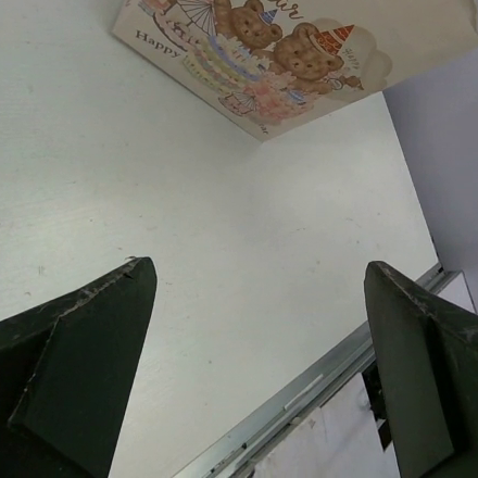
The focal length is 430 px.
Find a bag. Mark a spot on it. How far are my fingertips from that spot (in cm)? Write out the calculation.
Where the fingertips would meet: at (257, 269), depth ≈ 14.9 cm
Bag: at (279, 40), depth ≈ 37.6 cm
Forward = object depth - fingertip depth = 37.6 - 14.9 = 22.7 cm
Right of the fingertips ≈ 1.1 cm
Down from the fingertips ≈ -17.7 cm
Straight-line distance = √(forward² + right² + down²) = √(22.7² + 1.1² + (-17.7)²) = 28.8 cm
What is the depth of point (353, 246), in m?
0.62
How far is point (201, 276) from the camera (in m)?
0.43
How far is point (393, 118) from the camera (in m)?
0.84
